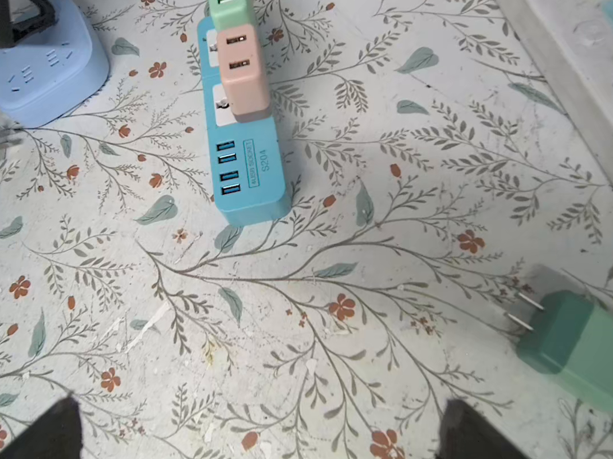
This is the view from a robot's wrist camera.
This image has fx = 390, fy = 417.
- To make the loose green plug located at (589, 350)'s bounding box enclose the blue power strip as well, do you extend it on the right or left side?
= left
- Suppose the lens faces north horizontally: is the loose green plug located at (589, 350) more to the west or east of the image centre?
= east
- A scan reads the image's pixels row by row starting from the top. Which does it reach first, the pink plug located at (243, 71) or the blue power strip?
= the pink plug
